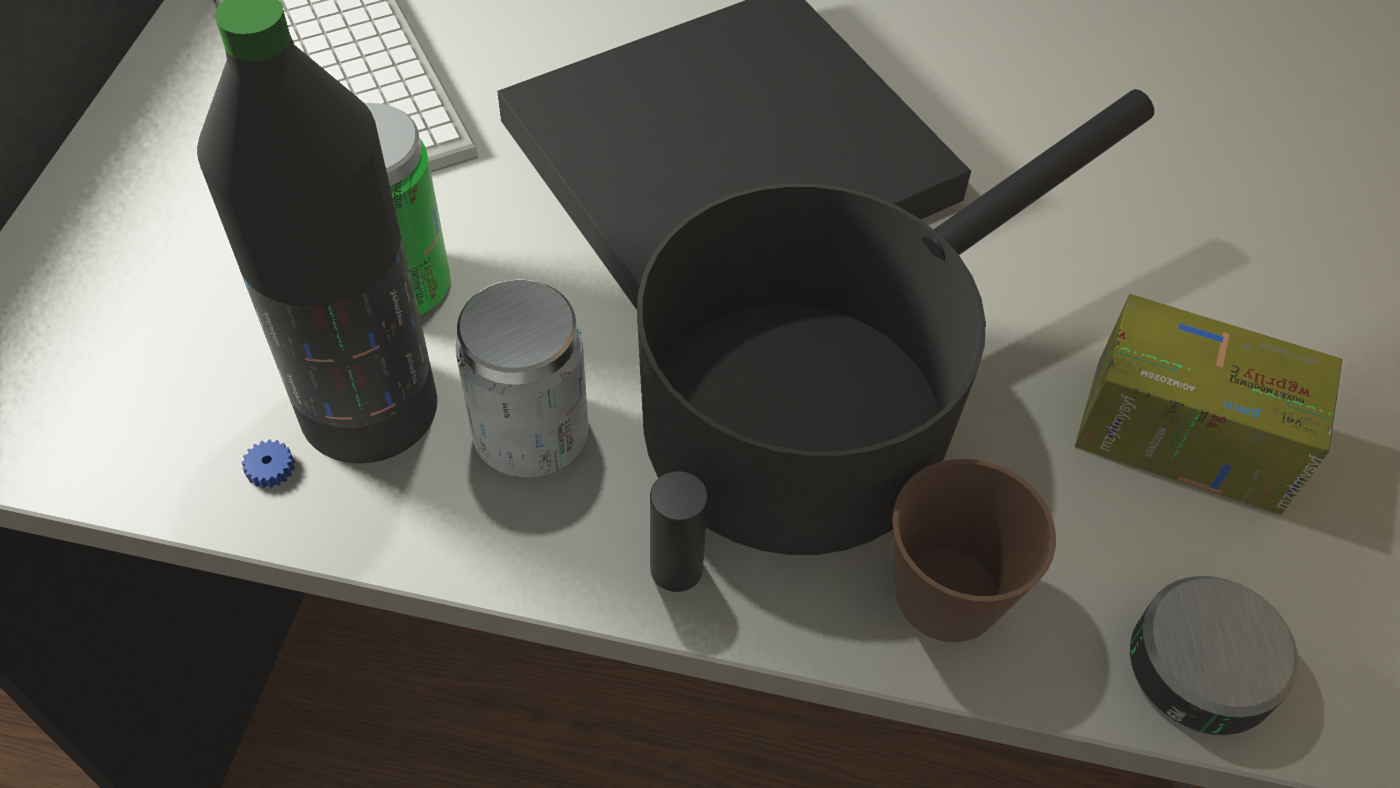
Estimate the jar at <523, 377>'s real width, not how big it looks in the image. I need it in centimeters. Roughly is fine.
7 cm

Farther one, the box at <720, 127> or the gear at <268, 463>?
the box

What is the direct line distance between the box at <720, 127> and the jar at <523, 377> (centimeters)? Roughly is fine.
31 cm

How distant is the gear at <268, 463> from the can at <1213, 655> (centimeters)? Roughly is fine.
56 cm

